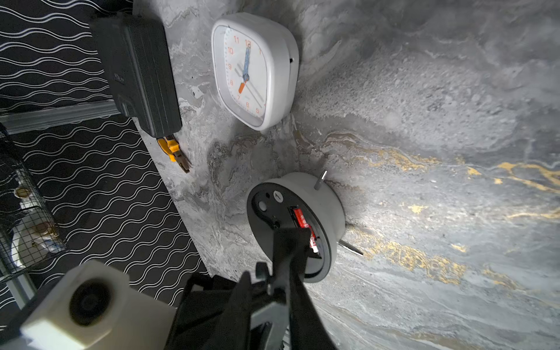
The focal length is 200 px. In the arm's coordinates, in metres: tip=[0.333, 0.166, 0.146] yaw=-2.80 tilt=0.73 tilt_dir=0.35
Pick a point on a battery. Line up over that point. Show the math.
Battery: at (300, 217)
Where the gripper would land: (370, 177)
Gap right in the picture ≈ -0.042 m
Gap up in the picture ≈ -0.040 m
Picture right, in the arm's axes = (cos(yaw), sin(yaw)) = (cos(-2.80), sin(-2.80)) = (-0.942, -0.335)
Picture up, in the arm's axes = (-sin(yaw), cos(yaw)) = (0.335, -0.942)
Move = gap right * picture right + gap up * picture up = -0.042 * (-0.942, -0.335) + (-0.040) * (0.335, -0.942) = (0.026, 0.052) m
Goal = tip + move = (0.333, 0.166) + (0.026, 0.052) = (0.359, 0.218) m
Distance to move = sqrt(0.026^2 + 0.052^2) = 0.058 m
Lined up already (within 0.02 m)? 0.058 >= 0.02, so no
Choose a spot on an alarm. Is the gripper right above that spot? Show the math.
Alarm: at (332, 212)
Where the gripper would land: (370, 177)
Gap right in the picture ≈ -0.020 m
Gap up in the picture ≈ -0.036 m
Picture right, in the arm's axes = (cos(yaw), sin(yaw)) = (cos(-2.80), sin(-2.80)) = (-0.942, -0.335)
Picture up, in the arm's axes = (-sin(yaw), cos(yaw)) = (0.335, -0.942)
Move = gap right * picture right + gap up * picture up = -0.020 * (-0.942, -0.335) + (-0.036) * (0.335, -0.942) = (0.007, 0.041) m
Goal = tip + move = (0.333, 0.166) + (0.007, 0.041) = (0.340, 0.207) m
Distance to move = sqrt(0.007^2 + 0.041^2) = 0.042 m
Lined up (within 0.02 m)? 0.042 >= 0.02, so no
